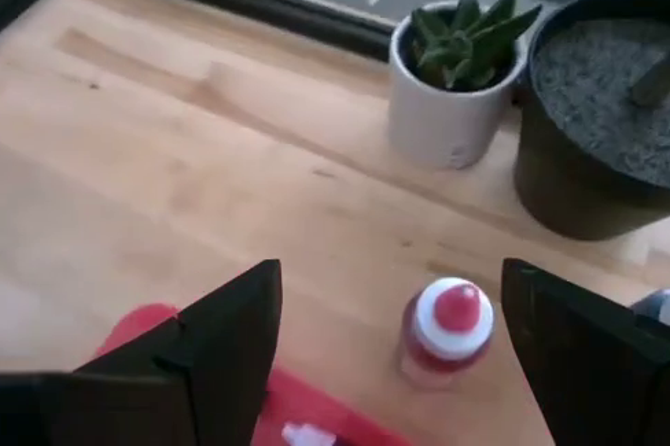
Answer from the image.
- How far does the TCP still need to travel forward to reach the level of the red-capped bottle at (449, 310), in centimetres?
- Roughly 3.3 centimetres
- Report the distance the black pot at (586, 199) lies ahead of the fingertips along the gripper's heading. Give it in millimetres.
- Roughly 105 millimetres
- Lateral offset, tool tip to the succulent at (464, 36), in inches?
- 1.8 inches right
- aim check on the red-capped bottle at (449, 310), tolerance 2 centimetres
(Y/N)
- N
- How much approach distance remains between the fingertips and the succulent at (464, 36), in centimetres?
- Roughly 15.0 centimetres
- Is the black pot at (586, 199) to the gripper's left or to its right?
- Right
